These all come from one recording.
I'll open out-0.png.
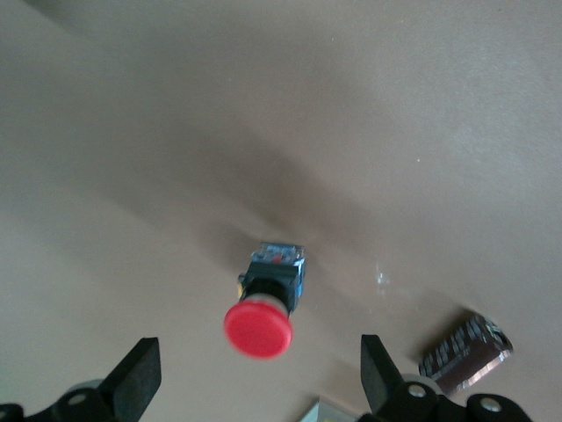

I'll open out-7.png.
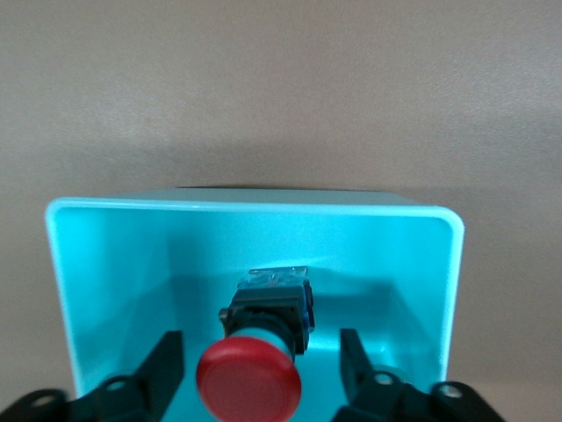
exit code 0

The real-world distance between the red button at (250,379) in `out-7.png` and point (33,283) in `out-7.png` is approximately 0.183 m.
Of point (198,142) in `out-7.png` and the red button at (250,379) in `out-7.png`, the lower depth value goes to the red button at (250,379) in `out-7.png`.
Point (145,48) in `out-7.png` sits 0.172 m from the camera.
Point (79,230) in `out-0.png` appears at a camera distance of 0.269 m.
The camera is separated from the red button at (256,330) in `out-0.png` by 0.184 m.
